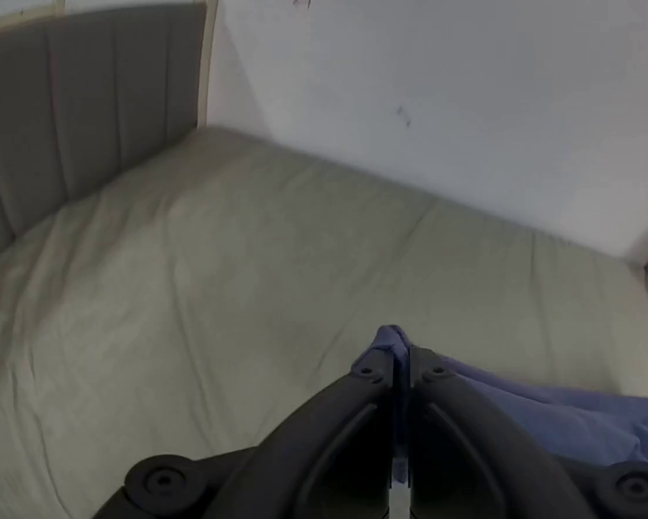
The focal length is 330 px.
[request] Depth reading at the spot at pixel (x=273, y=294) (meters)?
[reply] ~0.499 meters
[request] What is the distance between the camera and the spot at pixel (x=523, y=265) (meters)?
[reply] ~0.645 meters
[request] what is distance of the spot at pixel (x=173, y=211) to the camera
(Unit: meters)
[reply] ~0.603 meters
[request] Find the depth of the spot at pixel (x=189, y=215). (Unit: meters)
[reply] ~0.604 meters
